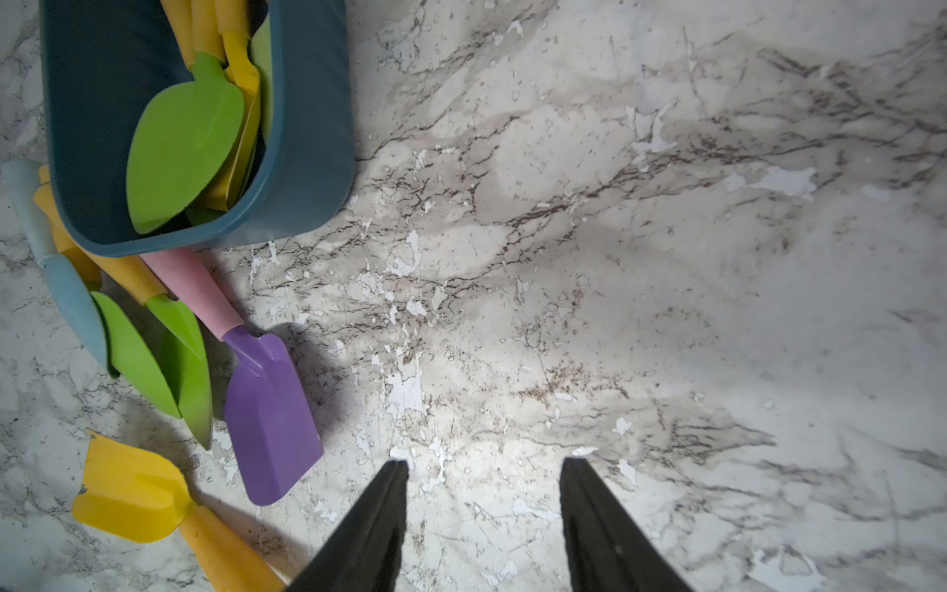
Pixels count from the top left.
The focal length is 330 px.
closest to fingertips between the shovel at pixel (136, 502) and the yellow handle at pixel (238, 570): The yellow handle.
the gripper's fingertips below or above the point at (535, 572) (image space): Above.
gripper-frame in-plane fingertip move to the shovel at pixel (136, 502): Left: 10.2 inches, then down: 6.1 inches.
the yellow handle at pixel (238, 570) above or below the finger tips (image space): Below.
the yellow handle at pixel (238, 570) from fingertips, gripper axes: Left: 5.6 inches, then down: 5.5 inches, then forward: 1.8 inches.
